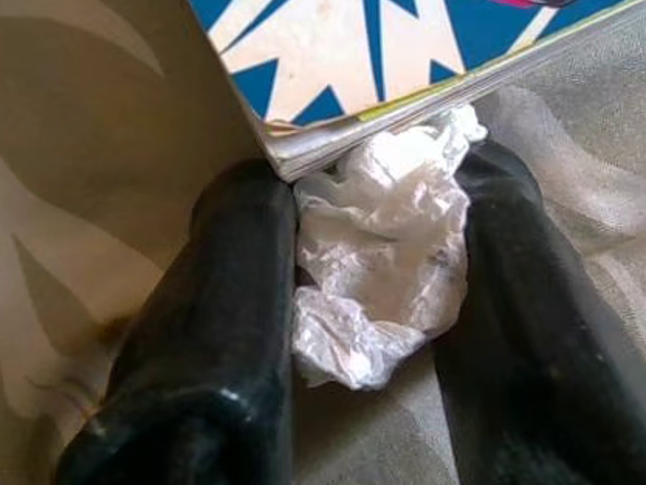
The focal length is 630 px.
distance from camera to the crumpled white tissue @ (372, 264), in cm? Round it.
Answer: Around 8 centimetres
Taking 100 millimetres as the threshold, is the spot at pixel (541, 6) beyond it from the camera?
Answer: No
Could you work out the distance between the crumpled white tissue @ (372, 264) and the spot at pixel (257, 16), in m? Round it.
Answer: Around 0.03 metres
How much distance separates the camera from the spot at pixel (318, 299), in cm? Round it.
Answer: Around 8 centimetres
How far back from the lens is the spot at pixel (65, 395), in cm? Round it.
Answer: Around 9 centimetres
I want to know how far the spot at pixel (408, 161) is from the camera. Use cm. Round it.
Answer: Around 8 centimetres
